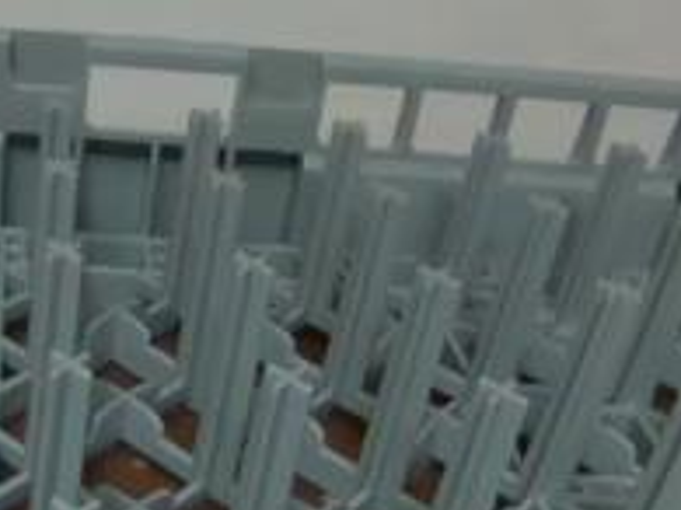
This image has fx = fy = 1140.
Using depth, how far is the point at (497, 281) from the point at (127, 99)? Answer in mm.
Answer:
They're about 244 millimeters apart.
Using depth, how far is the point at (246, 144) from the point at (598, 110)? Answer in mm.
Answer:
They're about 138 millimeters apart.
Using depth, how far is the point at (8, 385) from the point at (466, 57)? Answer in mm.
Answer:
They're about 349 millimeters apart.
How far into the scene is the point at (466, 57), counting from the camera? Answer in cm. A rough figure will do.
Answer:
Around 64 centimeters.
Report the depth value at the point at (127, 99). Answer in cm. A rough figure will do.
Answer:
Approximately 60 centimeters.
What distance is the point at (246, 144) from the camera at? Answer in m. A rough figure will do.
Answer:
Roughly 0.45 meters.
